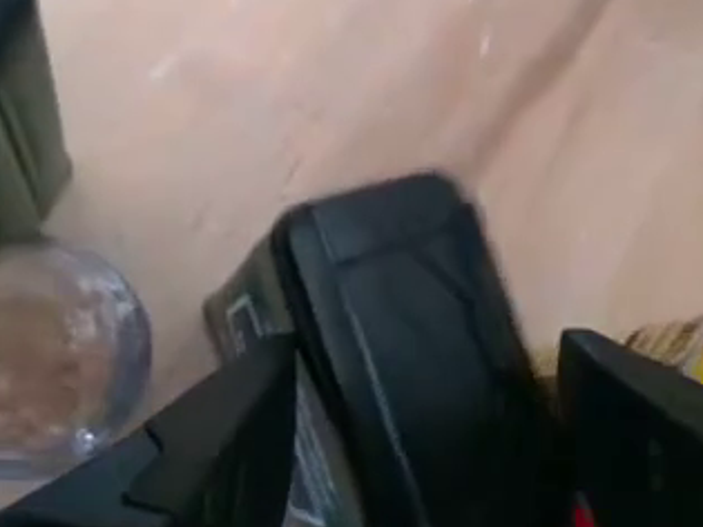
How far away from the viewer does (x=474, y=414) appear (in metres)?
0.10

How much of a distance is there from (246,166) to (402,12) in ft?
0.22

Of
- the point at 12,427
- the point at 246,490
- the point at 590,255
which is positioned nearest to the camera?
the point at 246,490

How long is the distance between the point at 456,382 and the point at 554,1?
0.542 feet

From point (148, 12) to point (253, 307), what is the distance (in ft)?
0.33

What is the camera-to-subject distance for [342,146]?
0.19 m

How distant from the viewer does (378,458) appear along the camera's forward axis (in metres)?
0.09

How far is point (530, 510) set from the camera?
0.10 metres

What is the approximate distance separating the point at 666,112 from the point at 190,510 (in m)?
0.21

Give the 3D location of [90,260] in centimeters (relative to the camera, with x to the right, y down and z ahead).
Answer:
(-4.2, -0.1, 11.6)

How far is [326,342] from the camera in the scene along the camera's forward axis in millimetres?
95

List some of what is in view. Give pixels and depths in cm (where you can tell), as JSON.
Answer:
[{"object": "black-topped tin", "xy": [396, 331], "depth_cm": 9.6}, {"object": "clear-lidded jar", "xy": [14, 360]}]

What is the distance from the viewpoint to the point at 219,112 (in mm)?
183

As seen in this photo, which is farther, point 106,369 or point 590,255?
point 590,255

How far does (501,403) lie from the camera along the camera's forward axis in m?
0.10

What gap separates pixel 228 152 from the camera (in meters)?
0.18

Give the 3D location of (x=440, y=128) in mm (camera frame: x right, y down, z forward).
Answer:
(25, -38, 201)

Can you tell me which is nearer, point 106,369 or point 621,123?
point 106,369
